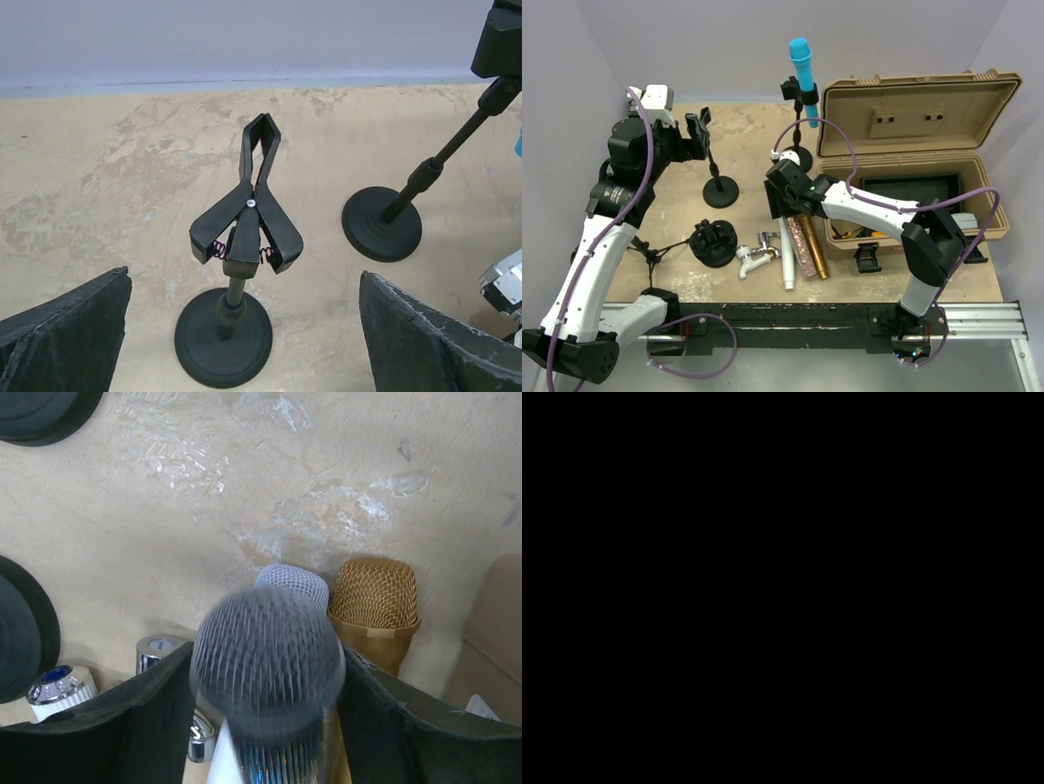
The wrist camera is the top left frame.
Q: Is the empty spring clip at column 248, row 217 on the gripper's line, within 2.7 centimetres? Answer in JSON.
A: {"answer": true}
Q: What's the forward offset of the empty spring clip at column 248, row 217 from the fingertips along the tool axis (centimetres)? Round it. Answer in JSON.
A: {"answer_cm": 4}
Q: To get my fingers lined up with the empty stand at column 224, row 331, which way and how far do I move sideways (centimetres)? Round it. Answer in JSON. Count left as positive.
A: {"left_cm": 4}
Q: Given the gripper's current pointing direction, how far ahead of the fingertips is the empty stand at column 224, row 331 (centimetres)? Round it. Answer in JSON.
A: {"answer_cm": 12}
